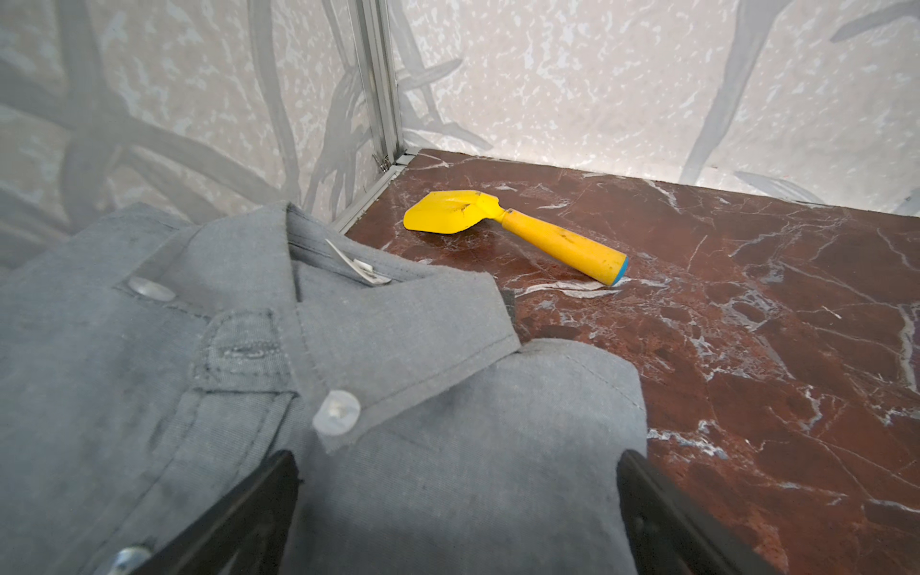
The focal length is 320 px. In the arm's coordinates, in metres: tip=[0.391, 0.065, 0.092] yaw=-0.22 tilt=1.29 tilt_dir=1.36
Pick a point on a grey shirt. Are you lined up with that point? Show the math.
Grey shirt: at (183, 338)
Spot straight below the gripper: (456, 490)
Error right in the image ≈ -0.101 m
Error up in the image ≈ 0.043 m
Image right, in the arm's axes = (cos(yaw), sin(yaw)) = (cos(-0.22), sin(-0.22)) = (0.976, -0.218)
Image up, in the arm's axes = (-sin(yaw), cos(yaw)) = (0.218, 0.976)
Move = error right × image right + error up × image up = -0.101 × (0.976, -0.218) + 0.043 × (0.218, 0.976) = (-0.089, 0.064) m
Goal = tip + move = (0.391, 0.065) + (-0.089, 0.064) = (0.302, 0.129) m
Length of the move = √((-0.089)² + 0.064²) = 0.110 m
Lined up (within 0.02 m)? 0.110 ≥ 0.02, so no
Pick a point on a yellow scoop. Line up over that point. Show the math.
Yellow scoop: at (445, 212)
Spot straight below the gripper: (456, 490)
Error right in the image ≈ -0.008 m
Error up in the image ≈ 0.223 m
Image right, in the arm's axes = (cos(yaw), sin(yaw)) = (cos(-0.22), sin(-0.22)) = (0.976, -0.218)
Image up, in the arm's axes = (-sin(yaw), cos(yaw)) = (0.218, 0.976)
Move = error right × image right + error up × image up = -0.008 × (0.976, -0.218) + 0.223 × (0.218, 0.976) = (0.041, 0.219) m
Goal = tip + move = (0.391, 0.065) + (0.041, 0.219) = (0.432, 0.284) m
Length of the move = √(0.041² + 0.219²) = 0.223 m
Lined up already (within 0.02 m)? 0.223 ≥ 0.02, so no
